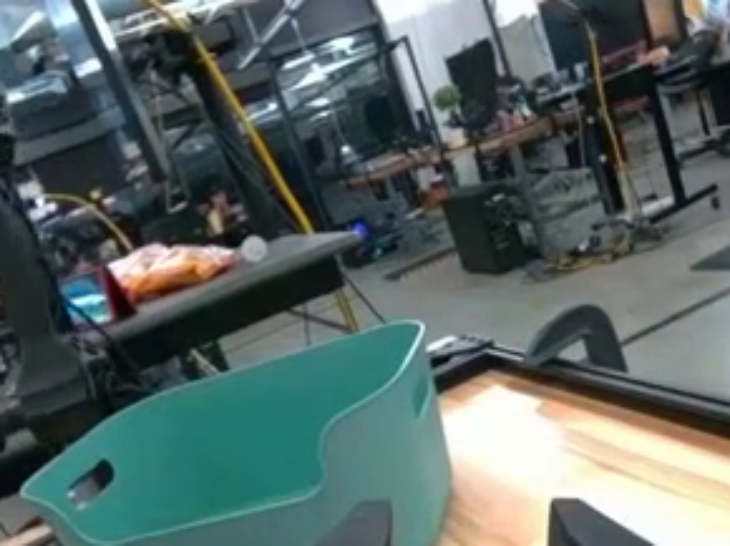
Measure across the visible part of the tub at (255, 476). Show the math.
Real size ≈ 25.5 cm
Edges: (49, 525), (444, 435)
Size in the image = √((444 - 49)² + (525 - 435)²) = 405 px
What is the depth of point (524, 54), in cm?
481.6
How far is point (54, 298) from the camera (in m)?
0.698
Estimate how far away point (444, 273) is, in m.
5.263
